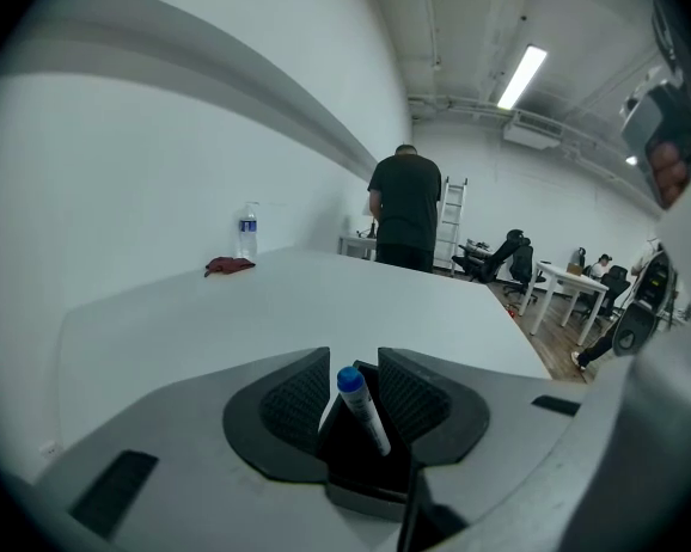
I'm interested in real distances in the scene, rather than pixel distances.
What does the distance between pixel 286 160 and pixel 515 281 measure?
3.879 meters

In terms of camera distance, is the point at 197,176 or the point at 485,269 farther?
the point at 485,269

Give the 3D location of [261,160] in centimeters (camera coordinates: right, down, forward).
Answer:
(-32.1, -42.9, 56.8)

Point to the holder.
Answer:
(356, 461)

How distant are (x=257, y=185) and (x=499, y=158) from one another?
3.737m

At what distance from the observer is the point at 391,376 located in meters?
0.087

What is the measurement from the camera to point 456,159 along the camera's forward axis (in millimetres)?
2444

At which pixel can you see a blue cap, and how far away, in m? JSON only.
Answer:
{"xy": [349, 379], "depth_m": 0.094}

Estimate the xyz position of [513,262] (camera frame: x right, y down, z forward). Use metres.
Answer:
(2.736, -0.182, 2.284)

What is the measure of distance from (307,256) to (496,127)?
3.910 metres

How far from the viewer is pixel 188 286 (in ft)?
1.289

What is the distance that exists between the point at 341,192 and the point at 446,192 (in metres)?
2.437

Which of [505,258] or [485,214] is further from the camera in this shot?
[485,214]

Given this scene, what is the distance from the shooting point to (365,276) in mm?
598

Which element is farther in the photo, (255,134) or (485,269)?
(485,269)

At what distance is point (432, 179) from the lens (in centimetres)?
81.6

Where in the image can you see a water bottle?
[248, 232]

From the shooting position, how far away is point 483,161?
2.270 m

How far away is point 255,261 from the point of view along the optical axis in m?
0.632

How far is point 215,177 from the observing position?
0.445m
